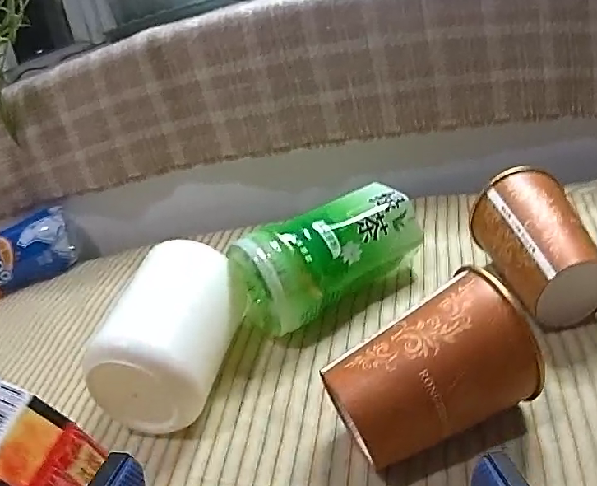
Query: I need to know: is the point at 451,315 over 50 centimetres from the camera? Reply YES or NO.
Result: NO
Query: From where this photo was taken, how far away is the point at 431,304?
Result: about 21.3 centimetres
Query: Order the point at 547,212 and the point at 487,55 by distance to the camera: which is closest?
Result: the point at 547,212
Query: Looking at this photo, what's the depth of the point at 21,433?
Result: about 16.0 centimetres
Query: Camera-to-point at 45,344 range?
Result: about 37.1 centimetres
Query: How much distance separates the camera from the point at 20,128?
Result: about 44.8 centimetres
